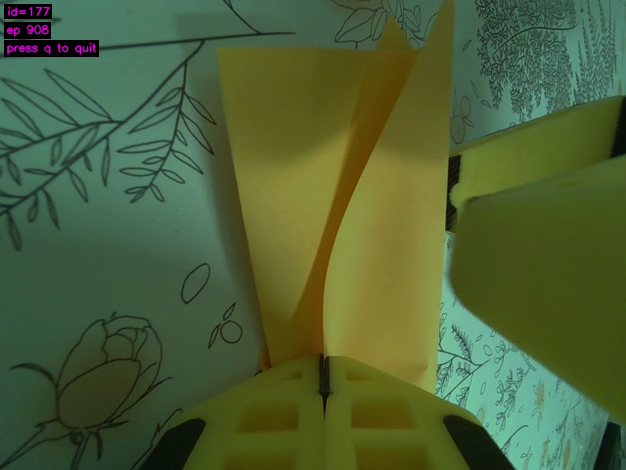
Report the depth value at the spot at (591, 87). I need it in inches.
The depth of the spot at (591, 87) is 11.3 inches.
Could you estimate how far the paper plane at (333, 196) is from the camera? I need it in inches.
From where the picture was taken, the paper plane at (333, 196) is about 3.6 inches away.
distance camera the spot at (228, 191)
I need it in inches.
The camera's distance to the spot at (228, 191) comes out to 3.1 inches.
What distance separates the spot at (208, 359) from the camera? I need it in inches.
From where the picture was taken, the spot at (208, 359) is about 3.0 inches away.
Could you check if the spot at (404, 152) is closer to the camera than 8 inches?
Yes.
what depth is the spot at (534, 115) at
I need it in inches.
The camera depth at the spot at (534, 115) is 8.0 inches.
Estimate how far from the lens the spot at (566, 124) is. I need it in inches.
The photo places the spot at (566, 124) at a depth of 4.2 inches.
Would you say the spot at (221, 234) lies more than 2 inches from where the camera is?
Yes.
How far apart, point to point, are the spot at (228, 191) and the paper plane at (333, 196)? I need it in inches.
A string stretched from the spot at (228, 191) to the paper plane at (333, 196) would measure 1.0 inches.
